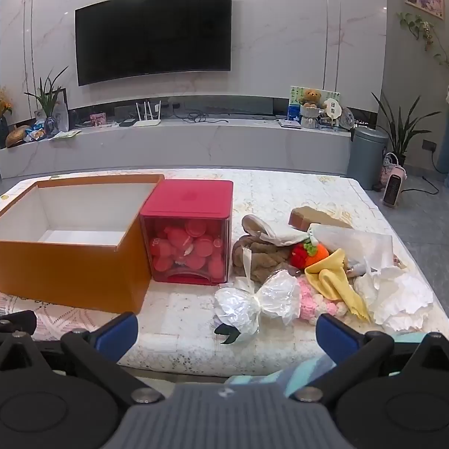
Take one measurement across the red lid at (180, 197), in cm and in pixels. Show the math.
Real size: about 11.8 cm
Endpoints: (149, 197), (232, 199)
Size in pixels = sqrt((232 - 149)^2 + (199 - 197)^2) = 83 px
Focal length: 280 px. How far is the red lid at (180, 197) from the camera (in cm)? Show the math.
Depth = focal length * real size / size in pixels = 280 * 11.8 / 83 = 39.8 cm
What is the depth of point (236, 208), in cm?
59.7
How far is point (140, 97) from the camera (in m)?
1.919
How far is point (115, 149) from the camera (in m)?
1.948
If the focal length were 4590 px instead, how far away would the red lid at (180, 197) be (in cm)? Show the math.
Depth = focal length * real size / size in pixels = 4590 * 11.8 / 83 = 652.6 cm
